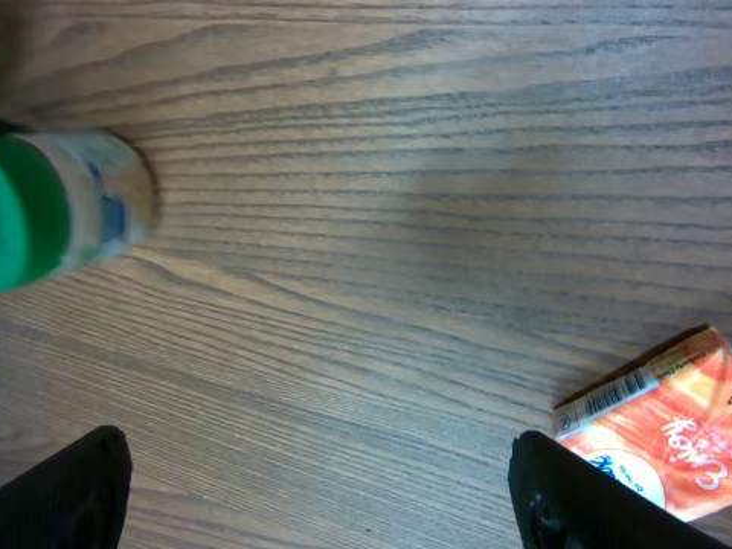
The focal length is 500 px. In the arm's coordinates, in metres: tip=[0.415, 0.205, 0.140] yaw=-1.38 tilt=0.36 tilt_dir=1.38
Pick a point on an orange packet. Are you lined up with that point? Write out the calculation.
Orange packet: at (687, 427)
Spot straight below the gripper: (431, 262)
Error right in the image ≈ 0.101 m
Error up in the image ≈ -0.047 m
Image right, in the arm's axes = (cos(yaw), sin(yaw)) = (cos(-1.38), sin(-1.38)) = (0.190, -0.982)
Image up, in the arm's axes = (-sin(yaw), cos(yaw)) = (0.982, 0.190)
Move = error right × image right + error up × image up = 0.101 × (0.190, -0.982) + (-0.047) × (0.982, 0.190) = (-0.027, -0.108) m
New position = tip + move = (0.415, 0.205) + (-0.027, -0.108) = (0.388, 0.097) m
Length of the move = √((-0.027)² + (-0.108)²) = 0.111 m
Lined up (within 0.02 m)? 0.111 ≥ 0.02, so no
